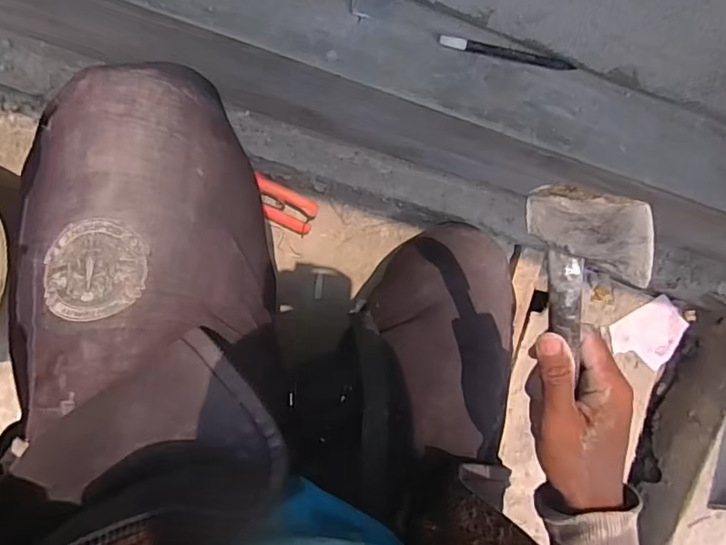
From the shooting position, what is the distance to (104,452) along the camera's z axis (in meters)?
0.336

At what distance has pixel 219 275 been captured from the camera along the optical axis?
38.6 cm

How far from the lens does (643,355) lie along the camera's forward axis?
0.817 metres

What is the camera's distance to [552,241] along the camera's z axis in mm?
318

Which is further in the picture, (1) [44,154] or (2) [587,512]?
(1) [44,154]

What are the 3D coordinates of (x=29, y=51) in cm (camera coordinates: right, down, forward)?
(-36.3, -24.0, 58.5)

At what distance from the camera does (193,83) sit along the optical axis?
0.392 meters

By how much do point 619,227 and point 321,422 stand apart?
275mm

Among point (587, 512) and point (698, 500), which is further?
point (698, 500)

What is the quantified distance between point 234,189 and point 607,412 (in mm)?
300

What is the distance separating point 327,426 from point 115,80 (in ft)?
0.990

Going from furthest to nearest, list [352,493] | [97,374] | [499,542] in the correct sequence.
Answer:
[352,493] → [97,374] → [499,542]

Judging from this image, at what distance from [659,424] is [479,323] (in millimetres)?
501

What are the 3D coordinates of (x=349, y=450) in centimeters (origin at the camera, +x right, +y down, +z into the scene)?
(-1.1, 14.5, 43.4)

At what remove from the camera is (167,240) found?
14.36 inches

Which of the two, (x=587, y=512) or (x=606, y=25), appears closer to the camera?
(x=587, y=512)

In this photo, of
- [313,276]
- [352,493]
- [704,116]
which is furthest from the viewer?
[313,276]

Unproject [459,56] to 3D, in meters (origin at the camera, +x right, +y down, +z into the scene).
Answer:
(0.087, -0.195, 0.480)

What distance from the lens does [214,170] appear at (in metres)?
0.387

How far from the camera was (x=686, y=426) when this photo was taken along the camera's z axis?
800 mm

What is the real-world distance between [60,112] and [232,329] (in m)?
0.191

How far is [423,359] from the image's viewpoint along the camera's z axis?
50.1cm

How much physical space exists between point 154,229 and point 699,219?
0.610m
